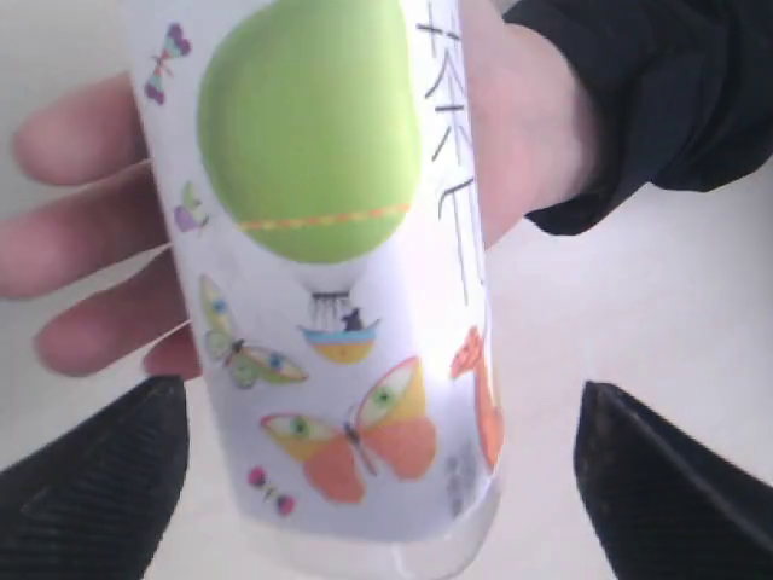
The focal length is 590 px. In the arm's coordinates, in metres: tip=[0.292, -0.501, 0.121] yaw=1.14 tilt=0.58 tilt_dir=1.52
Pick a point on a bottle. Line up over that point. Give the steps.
Bottle: pixel (326, 302)
Spot straight below the gripper: (392, 422)
Gap right in the picture ≈ -0.020 m
Gap up in the picture ≈ 0.030 m
Picture right, in the arm's axes = (cos(yaw), sin(yaw)) = (cos(1.14), sin(1.14)) = (0.418, 0.909)
Picture up, in the arm's axes = (-sin(yaw), cos(yaw)) = (-0.909, 0.418)
Move = gap right × picture right + gap up × picture up = -0.020 × (0.418, 0.909) + 0.030 × (-0.909, 0.418) = (-0.036, -0.006) m
Goal = tip + move = (0.292, -0.501) + (-0.036, -0.006) = (0.256, -0.507) m
Distance to move = √((-0.036)² + (-0.006)²) = 0.036 m
Already lined up (within 0.02 m)? 0.036 ≥ 0.02, so no
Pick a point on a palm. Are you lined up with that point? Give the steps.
Palm: pixel (518, 133)
Spot straight below the gripper: (392, 422)
Gap right in the picture ≈ 0.052 m
Gap up in the picture ≈ 0.060 m
Picture right, in the arm's axes = (cos(yaw), sin(yaw)) = (cos(1.14), sin(1.14)) = (0.418, 0.909)
Picture up, in the arm's axes = (-sin(yaw), cos(yaw)) = (-0.909, 0.418)
Move = gap right × picture right + gap up × picture up = 0.052 × (0.418, 0.909) + 0.060 × (-0.909, 0.418) = (-0.033, 0.072) m
Goal = tip + move = (0.292, -0.501) + (-0.033, 0.072) = (0.259, -0.429) m
Distance to move = √((-0.033)² + 0.072²) = 0.079 m
Lined up (within 0.02 m)? 0.079 ≥ 0.02, so no
